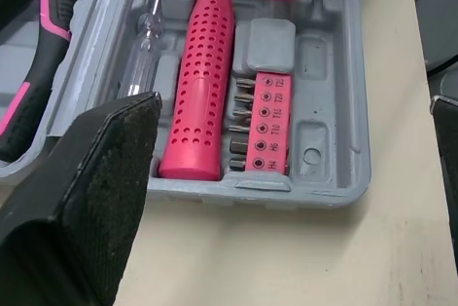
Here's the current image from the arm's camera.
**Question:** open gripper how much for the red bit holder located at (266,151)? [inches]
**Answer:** 0.6 in

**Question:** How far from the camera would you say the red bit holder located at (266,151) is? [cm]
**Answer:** 15.9 cm

